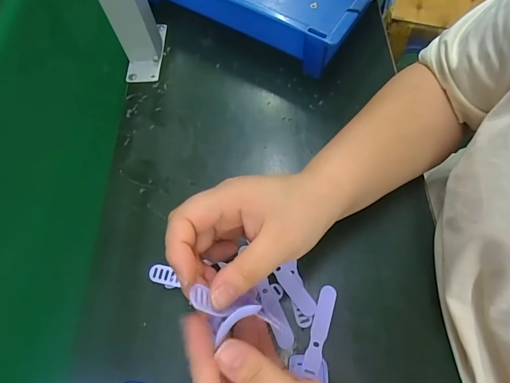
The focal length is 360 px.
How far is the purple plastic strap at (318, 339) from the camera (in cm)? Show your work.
Edges: (325, 285), (315, 379)
True size ≈ 8.1 cm
Apparent size = √((325 − 315)² + (379 − 285)²) = 95 px
Depth = focal length × true size ÷ apparent size = 360 × 8.1 ÷ 95 = 30.7 cm
